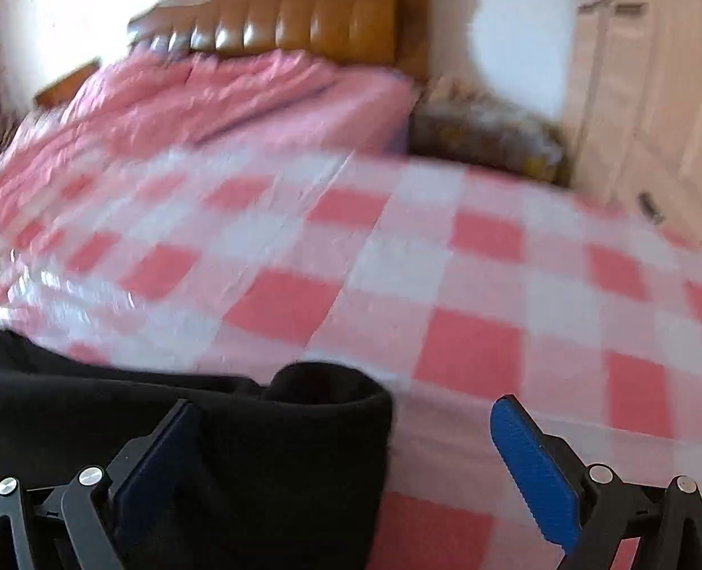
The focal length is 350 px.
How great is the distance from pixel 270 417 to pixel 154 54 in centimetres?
187.0

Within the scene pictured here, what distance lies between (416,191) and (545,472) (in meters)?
0.260

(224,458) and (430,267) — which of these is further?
(430,267)

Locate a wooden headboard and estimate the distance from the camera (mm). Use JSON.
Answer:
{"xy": [301, 9], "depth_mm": 1156}

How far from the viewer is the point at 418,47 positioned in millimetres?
1205

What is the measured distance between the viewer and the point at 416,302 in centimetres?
20.6

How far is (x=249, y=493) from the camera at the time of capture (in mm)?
102

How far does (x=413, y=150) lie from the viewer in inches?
48.36

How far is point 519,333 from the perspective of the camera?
186 mm

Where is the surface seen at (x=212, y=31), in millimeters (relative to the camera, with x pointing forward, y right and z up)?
(1314, -689, 1289)

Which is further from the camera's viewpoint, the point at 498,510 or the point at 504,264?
the point at 504,264

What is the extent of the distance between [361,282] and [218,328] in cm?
9.4

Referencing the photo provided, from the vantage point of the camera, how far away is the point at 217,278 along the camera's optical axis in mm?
230

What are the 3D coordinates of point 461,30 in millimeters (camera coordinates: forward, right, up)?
(1150, 470, 1102)

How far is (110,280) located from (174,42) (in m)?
1.925

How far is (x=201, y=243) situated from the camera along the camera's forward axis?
0.854ft

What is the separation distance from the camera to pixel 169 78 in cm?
106.6

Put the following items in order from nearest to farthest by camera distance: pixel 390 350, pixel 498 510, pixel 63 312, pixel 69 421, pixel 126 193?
pixel 69 421 < pixel 498 510 < pixel 390 350 < pixel 63 312 < pixel 126 193
